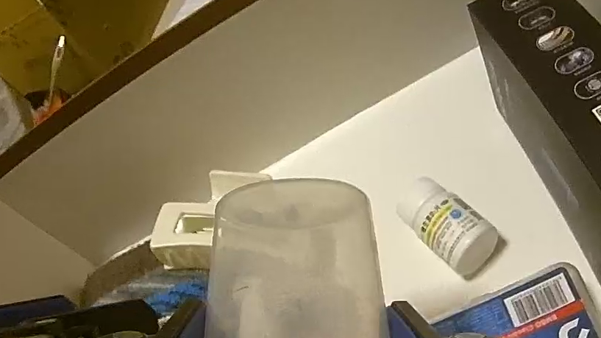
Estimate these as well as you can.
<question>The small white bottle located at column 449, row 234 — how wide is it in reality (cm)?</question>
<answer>2.7 cm</answer>
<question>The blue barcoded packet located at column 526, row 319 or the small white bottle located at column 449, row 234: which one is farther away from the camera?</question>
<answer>The small white bottle</answer>
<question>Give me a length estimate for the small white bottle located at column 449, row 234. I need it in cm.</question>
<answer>5.1 cm</answer>
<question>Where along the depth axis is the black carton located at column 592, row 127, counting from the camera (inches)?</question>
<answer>6.9 in</answer>
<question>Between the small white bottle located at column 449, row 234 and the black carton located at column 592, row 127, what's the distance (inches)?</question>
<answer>3.4 in</answer>
